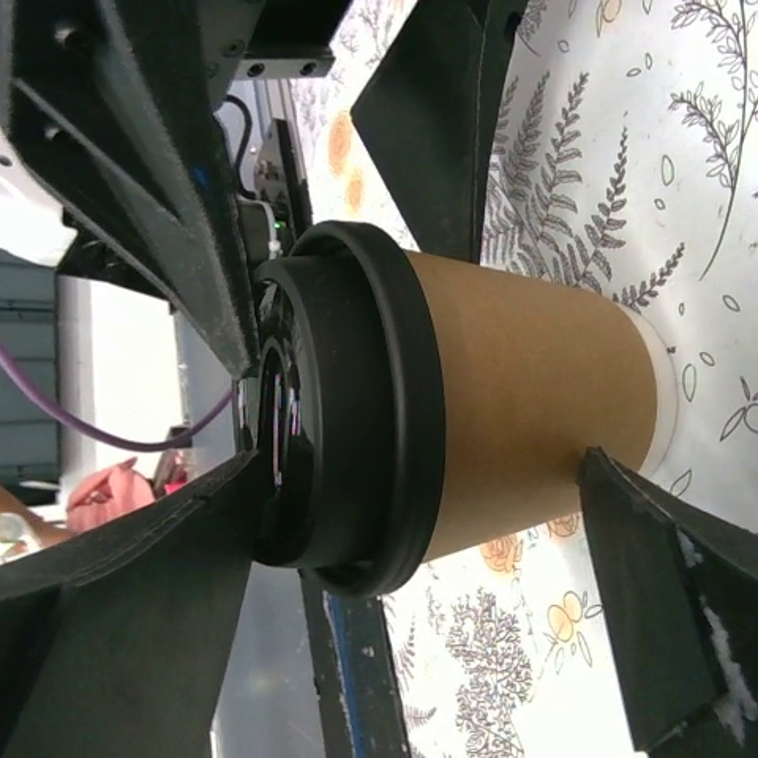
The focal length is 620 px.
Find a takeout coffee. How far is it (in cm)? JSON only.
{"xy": [438, 390], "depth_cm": 12.0}
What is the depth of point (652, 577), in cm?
10.4
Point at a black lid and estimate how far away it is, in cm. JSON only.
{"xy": [351, 394], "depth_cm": 11.8}
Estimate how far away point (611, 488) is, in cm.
12.7
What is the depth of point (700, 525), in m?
0.097
